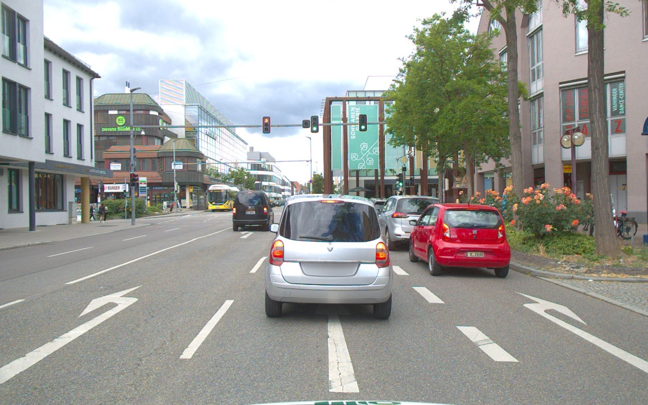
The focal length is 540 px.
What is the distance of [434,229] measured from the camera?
11.6 m

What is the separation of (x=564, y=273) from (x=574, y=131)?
11156mm

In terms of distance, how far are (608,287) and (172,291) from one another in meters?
7.63

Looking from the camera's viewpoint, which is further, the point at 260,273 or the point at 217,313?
the point at 260,273

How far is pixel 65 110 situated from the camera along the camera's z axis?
118 feet

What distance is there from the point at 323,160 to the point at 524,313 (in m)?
71.5

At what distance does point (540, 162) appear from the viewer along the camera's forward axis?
31.7 metres

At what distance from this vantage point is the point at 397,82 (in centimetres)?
3138

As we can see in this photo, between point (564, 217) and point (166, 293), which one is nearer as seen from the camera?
point (166, 293)

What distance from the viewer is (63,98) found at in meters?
35.5

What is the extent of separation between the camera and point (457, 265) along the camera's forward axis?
1100 centimetres

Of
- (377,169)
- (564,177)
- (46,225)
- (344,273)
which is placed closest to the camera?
(344,273)

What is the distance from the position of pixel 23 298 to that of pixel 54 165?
2691cm

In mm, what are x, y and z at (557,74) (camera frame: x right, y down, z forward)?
(12343, -6419, 29515)

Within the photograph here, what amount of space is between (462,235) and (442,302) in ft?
10.2

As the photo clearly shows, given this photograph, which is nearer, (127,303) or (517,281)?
(127,303)

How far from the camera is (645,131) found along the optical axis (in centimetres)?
1804

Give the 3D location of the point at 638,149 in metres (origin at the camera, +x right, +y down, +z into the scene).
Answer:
(15.11, -2.32, 26.62)

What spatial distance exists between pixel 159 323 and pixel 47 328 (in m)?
1.23

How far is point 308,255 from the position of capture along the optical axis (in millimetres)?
6674

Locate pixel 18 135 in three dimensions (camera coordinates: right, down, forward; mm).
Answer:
(-14472, -2822, 25327)

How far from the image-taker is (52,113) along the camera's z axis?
3405 centimetres

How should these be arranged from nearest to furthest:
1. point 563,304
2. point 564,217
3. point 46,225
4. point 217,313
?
1. point 217,313
2. point 563,304
3. point 564,217
4. point 46,225
